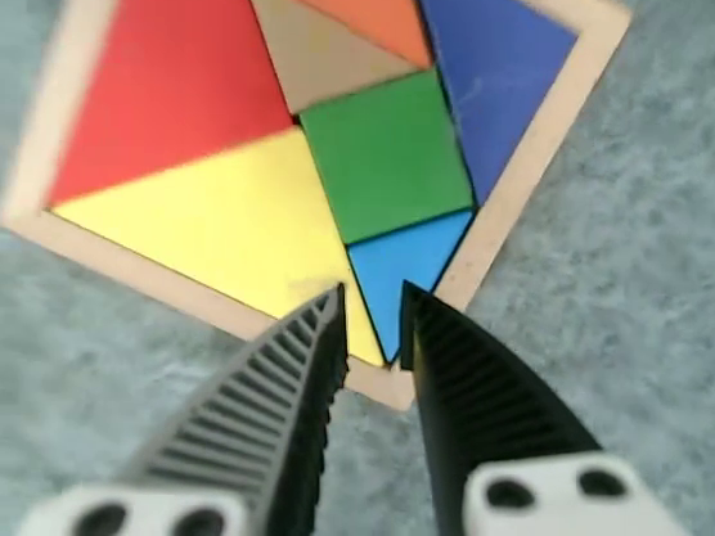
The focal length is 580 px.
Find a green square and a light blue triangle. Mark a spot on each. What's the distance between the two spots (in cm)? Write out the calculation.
Green square: pixel (381, 140), depth ~ 14.4 cm
Light blue triangle: pixel (413, 253), depth ~ 15.3 cm
Gap across the image ~ 3.0 cm
Depth gap = 15.3 - 14.4 = 0.9 cm
Total distance = sqrt(gap across the image**2 + depth gap**2) = sqrt(3.0**2 + 0.9**2) = 3.1 cm
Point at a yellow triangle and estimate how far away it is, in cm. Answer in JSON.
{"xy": [238, 220], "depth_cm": 15.1}
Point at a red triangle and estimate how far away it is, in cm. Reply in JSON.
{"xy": [184, 89], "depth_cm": 14.2}
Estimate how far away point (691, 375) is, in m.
0.173
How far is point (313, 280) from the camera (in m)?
0.155
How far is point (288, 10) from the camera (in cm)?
13.6
